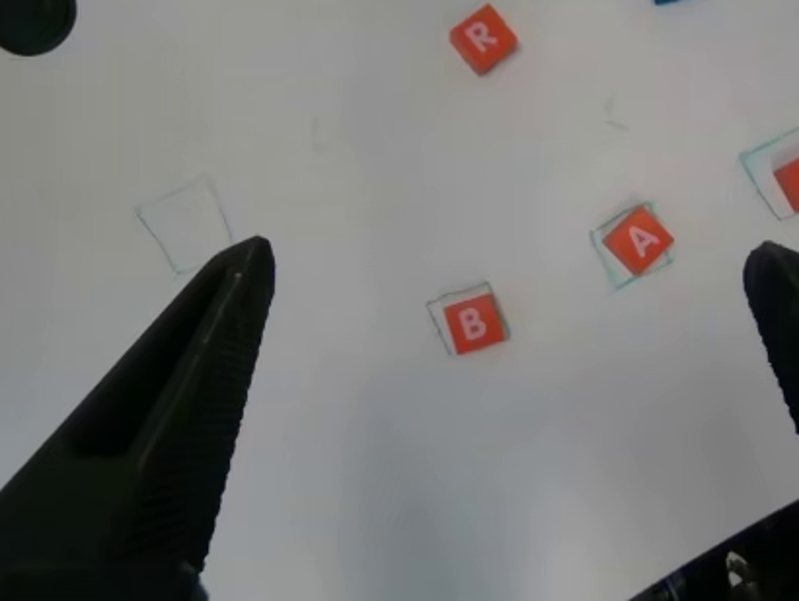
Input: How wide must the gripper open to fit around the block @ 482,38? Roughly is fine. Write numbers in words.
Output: thirty-three millimetres
